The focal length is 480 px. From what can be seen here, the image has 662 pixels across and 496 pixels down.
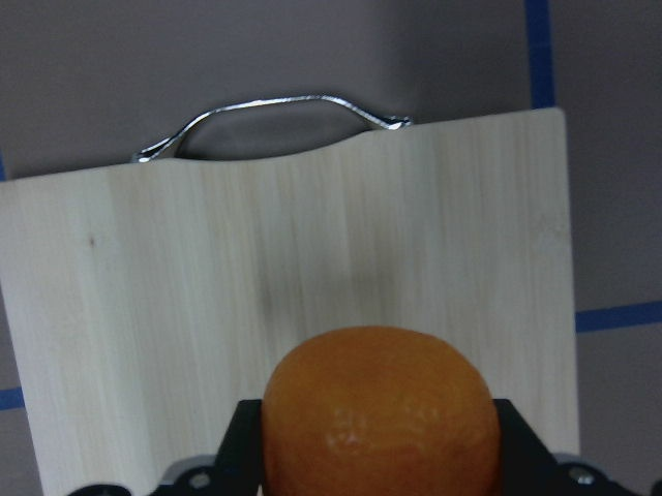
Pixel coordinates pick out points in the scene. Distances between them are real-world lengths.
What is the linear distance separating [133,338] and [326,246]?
93 mm

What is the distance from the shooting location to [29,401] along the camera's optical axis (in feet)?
0.706

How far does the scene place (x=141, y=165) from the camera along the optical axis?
7.94 inches

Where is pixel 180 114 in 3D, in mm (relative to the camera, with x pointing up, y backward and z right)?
(58, -205, -65)

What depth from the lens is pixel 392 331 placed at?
0.543ft

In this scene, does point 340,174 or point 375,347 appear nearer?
point 375,347

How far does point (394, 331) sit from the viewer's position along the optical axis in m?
0.165

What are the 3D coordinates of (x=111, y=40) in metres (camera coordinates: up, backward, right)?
(0.088, -0.202, -0.094)

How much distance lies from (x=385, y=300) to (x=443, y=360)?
5.3 cm

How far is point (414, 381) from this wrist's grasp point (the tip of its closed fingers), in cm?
2.7

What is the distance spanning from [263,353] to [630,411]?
170mm

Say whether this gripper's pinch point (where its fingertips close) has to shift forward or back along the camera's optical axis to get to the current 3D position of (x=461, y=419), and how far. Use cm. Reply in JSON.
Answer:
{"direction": "back", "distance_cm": 2.2}

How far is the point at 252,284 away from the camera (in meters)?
0.204

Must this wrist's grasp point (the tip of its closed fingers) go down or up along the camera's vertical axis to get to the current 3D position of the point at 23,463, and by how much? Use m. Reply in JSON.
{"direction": "down", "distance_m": 0.044}

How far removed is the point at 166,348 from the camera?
8.23 inches

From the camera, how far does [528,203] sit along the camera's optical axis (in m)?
0.196

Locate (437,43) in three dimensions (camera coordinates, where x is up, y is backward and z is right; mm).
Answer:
(86, -200, 43)

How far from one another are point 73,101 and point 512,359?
0.217 meters

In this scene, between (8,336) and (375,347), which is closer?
(375,347)

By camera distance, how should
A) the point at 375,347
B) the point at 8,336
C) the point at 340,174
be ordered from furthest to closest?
the point at 8,336 > the point at 340,174 > the point at 375,347

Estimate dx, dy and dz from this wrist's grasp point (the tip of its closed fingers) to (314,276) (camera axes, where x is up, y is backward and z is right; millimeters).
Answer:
(46, -42, -20)

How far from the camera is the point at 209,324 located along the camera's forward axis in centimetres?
20.7

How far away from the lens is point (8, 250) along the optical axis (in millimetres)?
207

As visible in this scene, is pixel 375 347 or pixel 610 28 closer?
pixel 375 347

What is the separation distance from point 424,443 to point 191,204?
0.131m

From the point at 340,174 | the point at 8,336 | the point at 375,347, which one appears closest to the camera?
the point at 375,347

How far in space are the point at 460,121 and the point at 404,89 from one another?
0.091ft
